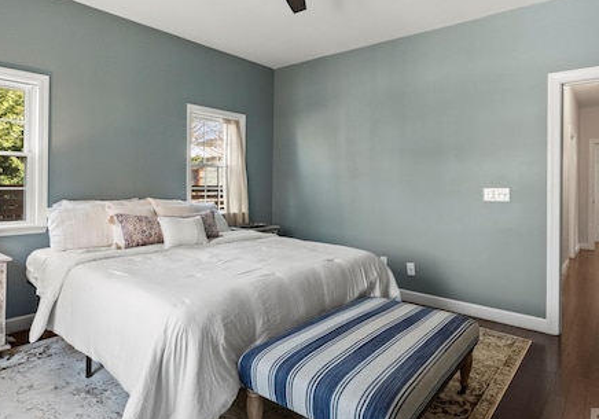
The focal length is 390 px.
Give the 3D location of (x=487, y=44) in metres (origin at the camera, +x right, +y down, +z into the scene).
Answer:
(1.76, -1.56, 3.57)

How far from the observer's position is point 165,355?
1759mm

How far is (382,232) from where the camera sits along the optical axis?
14.5 ft

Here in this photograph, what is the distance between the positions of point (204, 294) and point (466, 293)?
2.84m

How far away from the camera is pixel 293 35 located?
4.07 m

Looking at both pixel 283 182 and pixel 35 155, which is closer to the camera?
pixel 35 155

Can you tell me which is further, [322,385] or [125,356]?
[125,356]

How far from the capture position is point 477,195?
12.2 ft

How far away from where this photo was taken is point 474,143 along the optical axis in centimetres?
372

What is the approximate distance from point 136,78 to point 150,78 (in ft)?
0.50

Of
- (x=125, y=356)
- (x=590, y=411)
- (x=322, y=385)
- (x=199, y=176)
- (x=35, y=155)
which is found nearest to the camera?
(x=322, y=385)

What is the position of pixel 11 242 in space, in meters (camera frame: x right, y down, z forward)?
(-2.34, 0.26, 3.13)

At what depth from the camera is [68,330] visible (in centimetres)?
245

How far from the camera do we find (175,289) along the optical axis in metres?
2.03

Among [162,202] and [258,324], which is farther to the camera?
[162,202]

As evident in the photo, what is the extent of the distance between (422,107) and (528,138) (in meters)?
1.04

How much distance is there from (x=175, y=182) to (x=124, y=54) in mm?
1397

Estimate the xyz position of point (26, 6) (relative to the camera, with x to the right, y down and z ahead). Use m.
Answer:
(-2.27, -1.69, 3.06)

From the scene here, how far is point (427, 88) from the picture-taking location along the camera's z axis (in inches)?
156

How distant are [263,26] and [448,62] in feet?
6.26

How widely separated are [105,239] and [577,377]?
354 centimetres

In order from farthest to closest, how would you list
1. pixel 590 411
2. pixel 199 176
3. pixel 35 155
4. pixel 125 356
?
pixel 199 176
pixel 35 155
pixel 590 411
pixel 125 356

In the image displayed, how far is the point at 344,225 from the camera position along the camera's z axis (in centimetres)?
475
